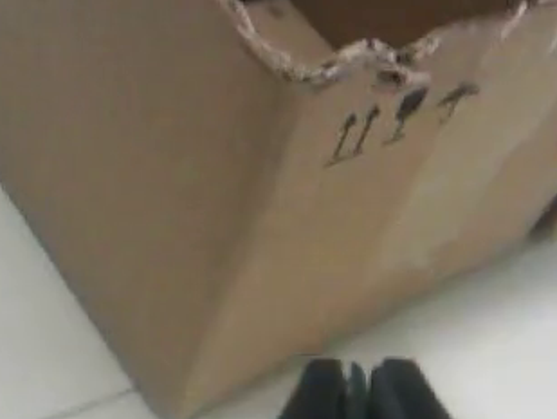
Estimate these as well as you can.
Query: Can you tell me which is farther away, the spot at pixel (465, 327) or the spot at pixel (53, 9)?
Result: the spot at pixel (465, 327)
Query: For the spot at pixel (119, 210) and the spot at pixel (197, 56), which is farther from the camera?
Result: the spot at pixel (119, 210)
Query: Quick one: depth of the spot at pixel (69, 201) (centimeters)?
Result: 34.3 cm
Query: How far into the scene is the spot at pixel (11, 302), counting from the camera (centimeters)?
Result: 37.1 cm
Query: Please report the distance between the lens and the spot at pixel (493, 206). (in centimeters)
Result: 34.8 cm
